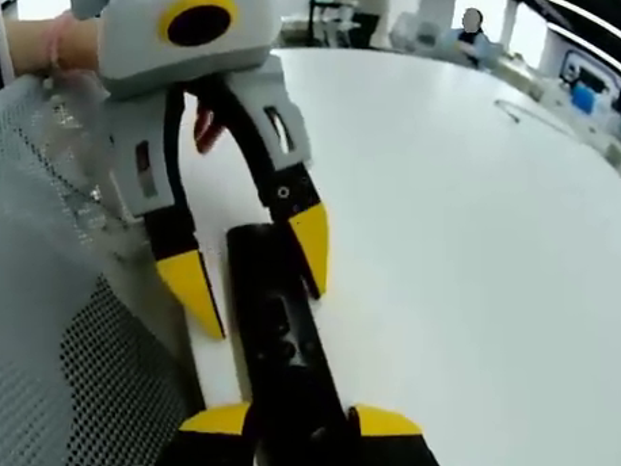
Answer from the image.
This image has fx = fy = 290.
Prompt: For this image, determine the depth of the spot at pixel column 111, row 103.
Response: 10 cm.

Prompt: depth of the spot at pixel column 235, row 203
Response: 21 cm.

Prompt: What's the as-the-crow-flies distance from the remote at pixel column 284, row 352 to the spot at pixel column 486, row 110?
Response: 57 cm.

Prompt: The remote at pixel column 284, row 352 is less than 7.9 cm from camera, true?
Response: No.

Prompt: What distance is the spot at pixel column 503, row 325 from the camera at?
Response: 15 cm.

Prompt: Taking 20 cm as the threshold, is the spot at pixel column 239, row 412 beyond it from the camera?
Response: No.

